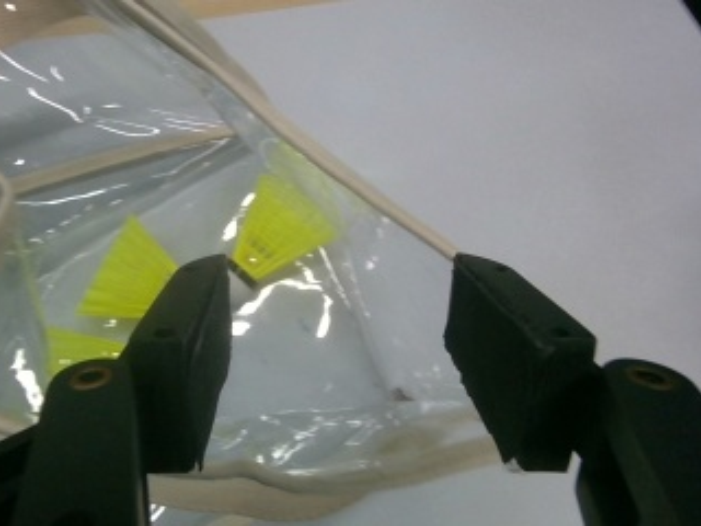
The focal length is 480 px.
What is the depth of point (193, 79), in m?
0.35
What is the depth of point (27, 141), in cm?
31.3
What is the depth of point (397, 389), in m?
0.33
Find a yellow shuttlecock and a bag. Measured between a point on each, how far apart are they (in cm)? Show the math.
Yellow shuttlecock: at (136, 268), depth ≈ 30.2 cm
Bag: at (88, 158), depth ≈ 32.1 cm
Difference across the image ≈ 8.4 cm
Depth difference = 32.1 - 30.2 = 1.9 cm
Total distance = √(difference across the image² + depth difference²) = √(8.4² + 1.9²) = 8.6 cm
